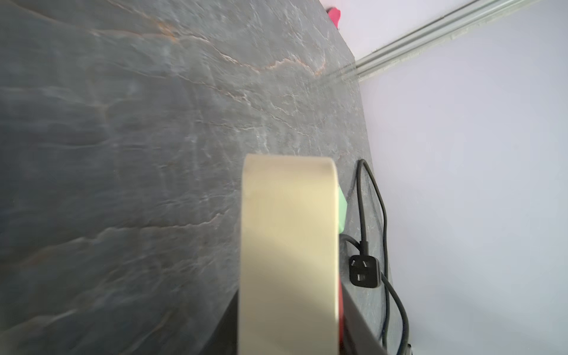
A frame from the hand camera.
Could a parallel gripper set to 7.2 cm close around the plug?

Yes

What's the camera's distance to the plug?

24.4 cm

